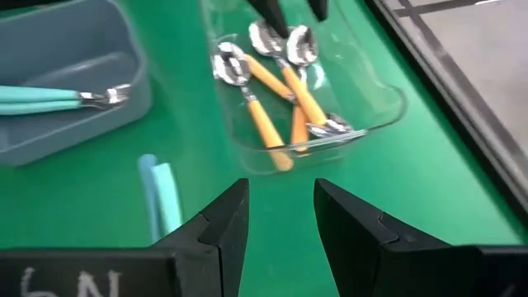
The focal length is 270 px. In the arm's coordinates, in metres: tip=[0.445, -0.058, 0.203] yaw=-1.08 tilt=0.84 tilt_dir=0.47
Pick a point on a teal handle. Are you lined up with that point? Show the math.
Teal handle: pixel (13, 94)
Spot straight below the gripper: (267, 252)
Gap right in the picture ≈ -0.299 m
Gap up in the picture ≈ 0.164 m
Picture right, in the arm's axes = (cos(yaw), sin(yaw)) = (cos(-1.08), sin(-1.08)) = (0.471, -0.882)
Picture up, in the arm's axes = (-sin(yaw), cos(yaw)) = (0.882, 0.471)
Move = gap right × picture right + gap up × picture up = -0.299 × (0.471, -0.882) + 0.164 × (0.882, 0.471) = (0.004, 0.341) m
Goal = tip + move = (0.445, -0.058) + (0.004, 0.341) = (0.449, 0.283) m
Distance to move = √(0.004² + 0.341²) = 0.341 m
Lined up (within 0.02 m)? 0.341 ≥ 0.02, so no
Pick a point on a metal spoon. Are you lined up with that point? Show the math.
Metal spoon: pixel (229, 62)
Spot straight below the gripper: (267, 252)
Gap right in the picture ≈ -0.053 m
Gap up in the picture ≈ 0.241 m
Picture right, in the arm's axes = (cos(yaw), sin(yaw)) = (cos(-1.08), sin(-1.08)) = (0.471, -0.882)
Picture up, in the arm's axes = (-sin(yaw), cos(yaw)) = (0.882, 0.471)
Move = gap right × picture right + gap up × picture up = -0.053 × (0.471, -0.882) + 0.241 × (0.882, 0.471) = (0.188, 0.160) m
Goal = tip + move = (0.445, -0.058) + (0.188, 0.160) = (0.633, 0.102) m
Distance to move = √(0.188² + 0.160²) = 0.247 m
Lined up (within 0.02 m)? 0.247 ≥ 0.02, so no
